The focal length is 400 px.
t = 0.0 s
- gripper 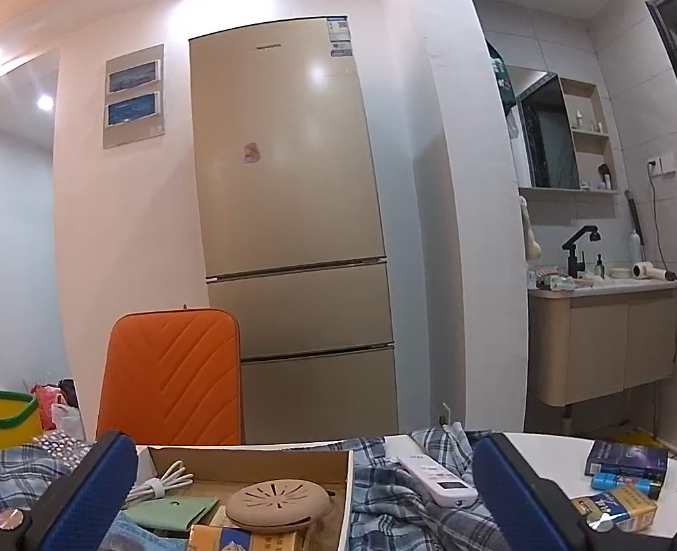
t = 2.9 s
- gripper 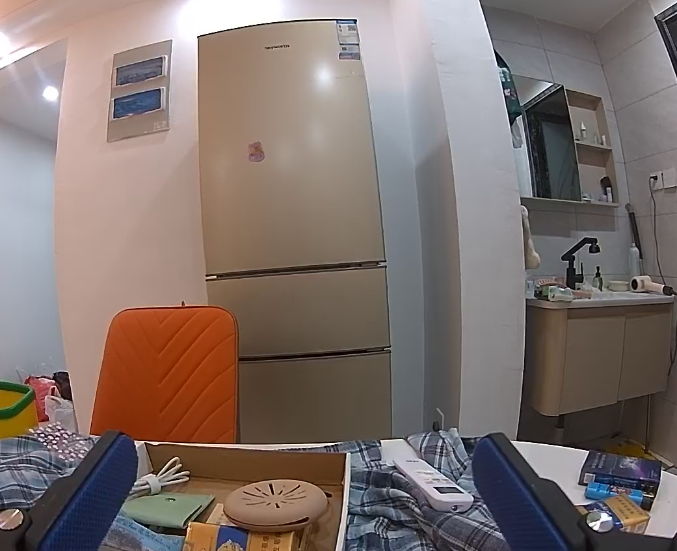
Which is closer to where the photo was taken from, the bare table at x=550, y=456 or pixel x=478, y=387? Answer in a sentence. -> Of pixel x=478, y=387 and the bare table at x=550, y=456, the one nearer the lens is the bare table at x=550, y=456.
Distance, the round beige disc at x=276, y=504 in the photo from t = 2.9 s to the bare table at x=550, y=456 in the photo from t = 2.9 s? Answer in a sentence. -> The distance separating the round beige disc at x=276, y=504 in the photo from t = 2.9 s and the bare table at x=550, y=456 in the photo from t = 2.9 s is roughly 0.3 m.
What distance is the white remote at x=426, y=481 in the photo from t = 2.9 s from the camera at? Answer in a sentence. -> The estimated depth of the white remote at x=426, y=481 in the photo from t = 2.9 s from the camera is 0.3 m.
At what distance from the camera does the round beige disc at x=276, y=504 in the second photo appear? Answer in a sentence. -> The round beige disc at x=276, y=504 in the second photo is at a depth of 0.3 m.
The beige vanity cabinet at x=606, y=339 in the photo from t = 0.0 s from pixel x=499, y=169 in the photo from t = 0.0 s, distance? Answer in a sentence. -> The vector from the beige vanity cabinet at x=606, y=339 in the photo from t = 0.0 s to pixel x=499, y=169 in the photo from t = 0.0 s has a length of 0.7 m.
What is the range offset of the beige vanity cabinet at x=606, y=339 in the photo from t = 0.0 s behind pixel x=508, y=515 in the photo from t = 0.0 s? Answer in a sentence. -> Relative to pixel x=508, y=515 in the photo from t = 0.0 s, the beige vanity cabinet at x=606, y=339 in the photo from t = 0.0 s is further back by 1.2 m.
